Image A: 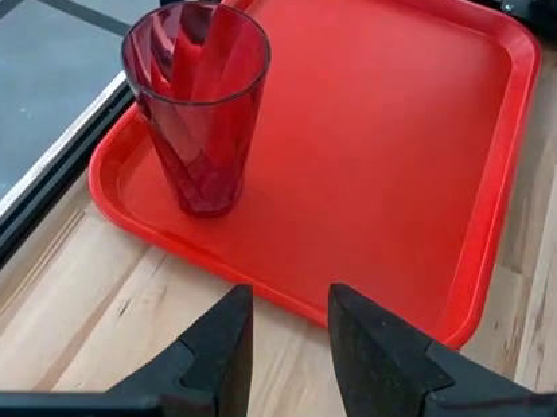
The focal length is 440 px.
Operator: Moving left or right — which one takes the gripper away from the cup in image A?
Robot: right
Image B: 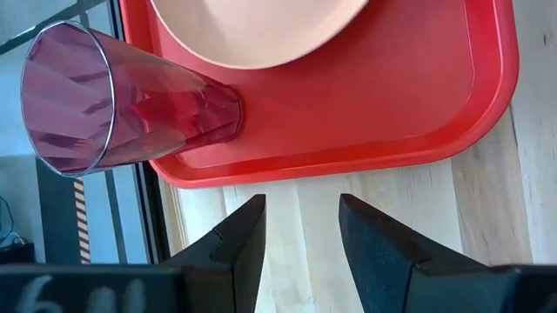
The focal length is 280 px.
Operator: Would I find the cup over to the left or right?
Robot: left
